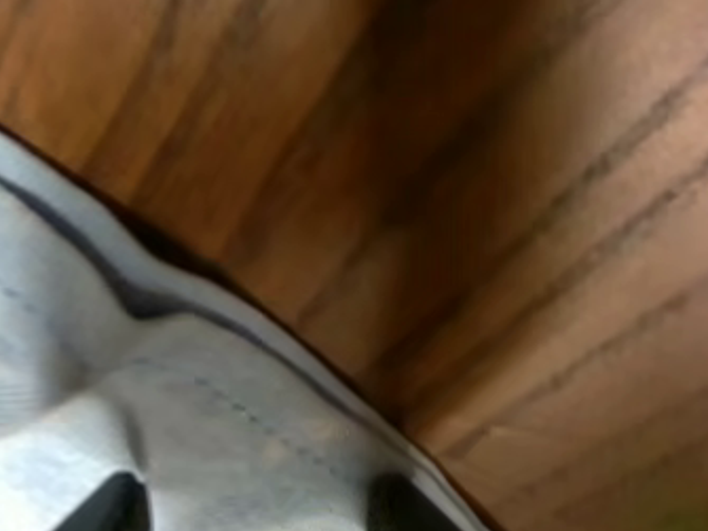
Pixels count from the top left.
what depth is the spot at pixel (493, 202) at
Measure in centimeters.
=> It's roughly 7.0 cm from the lens.
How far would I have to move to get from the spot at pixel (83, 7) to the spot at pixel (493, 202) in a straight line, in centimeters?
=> 4.3 cm or so.
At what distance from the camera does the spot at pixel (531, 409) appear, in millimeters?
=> About 89 mm from the camera.
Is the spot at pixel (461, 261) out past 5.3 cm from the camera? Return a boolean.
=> true
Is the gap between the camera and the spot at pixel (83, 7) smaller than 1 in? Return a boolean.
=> false
